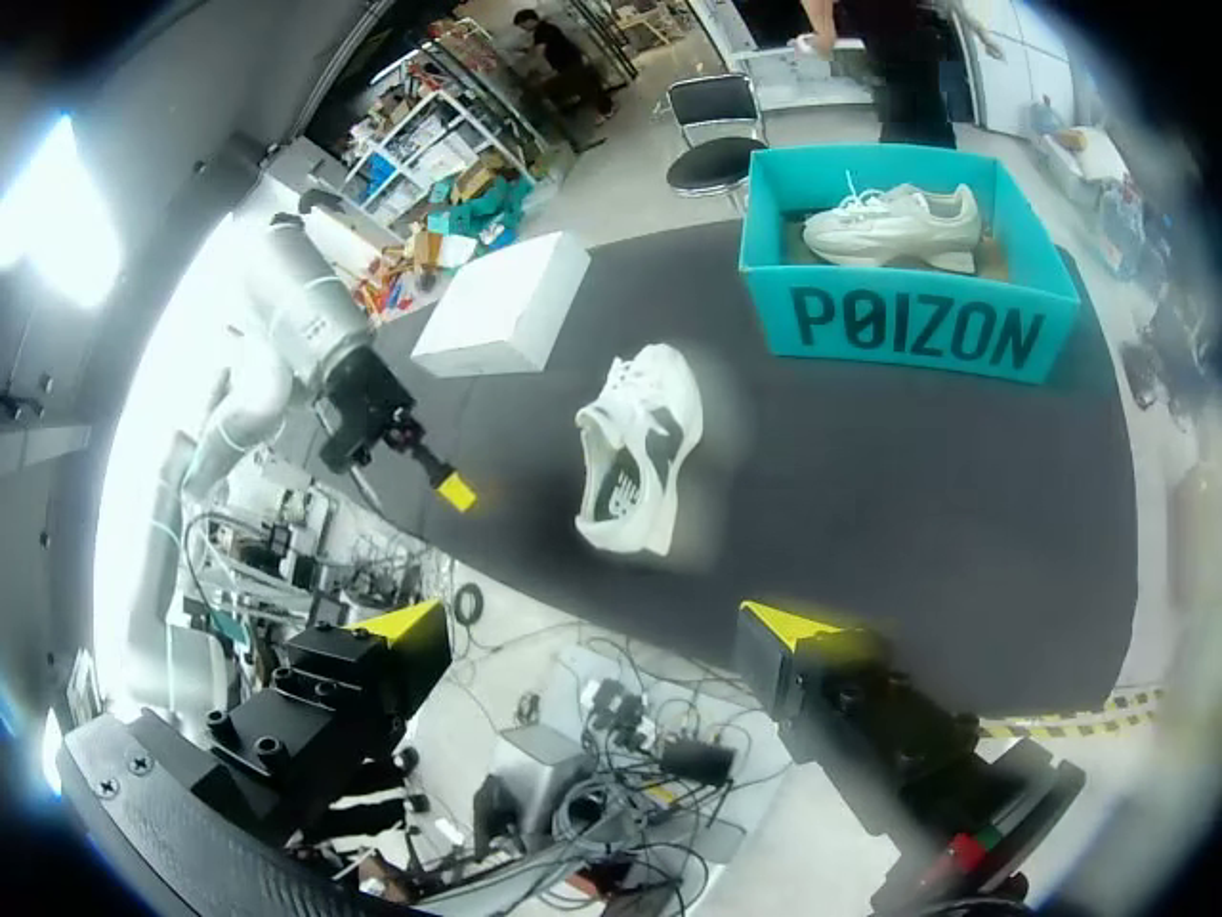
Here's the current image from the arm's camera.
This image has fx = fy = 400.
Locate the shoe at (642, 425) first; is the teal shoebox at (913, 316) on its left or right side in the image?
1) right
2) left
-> 1
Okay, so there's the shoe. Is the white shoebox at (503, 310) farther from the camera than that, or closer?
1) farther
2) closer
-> 1
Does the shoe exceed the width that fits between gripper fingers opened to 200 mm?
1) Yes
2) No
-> 2
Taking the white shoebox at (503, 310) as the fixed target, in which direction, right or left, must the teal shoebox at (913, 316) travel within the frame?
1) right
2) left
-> 2
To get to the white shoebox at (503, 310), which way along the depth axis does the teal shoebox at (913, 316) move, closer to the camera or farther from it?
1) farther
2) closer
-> 1
